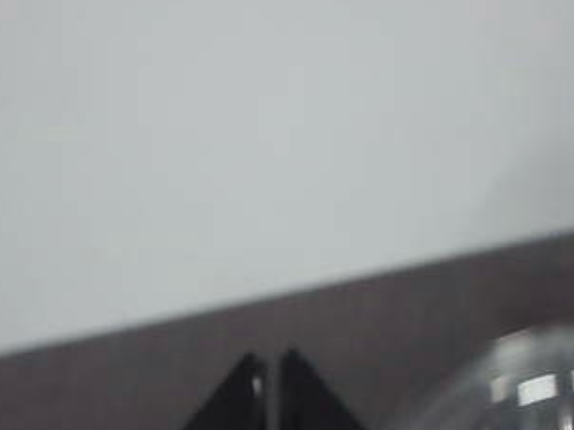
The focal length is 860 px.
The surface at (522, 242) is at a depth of 33.1 inches.
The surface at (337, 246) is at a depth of 31.8 inches.
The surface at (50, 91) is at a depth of 28.8 inches.
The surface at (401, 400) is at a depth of 25.0 inches.
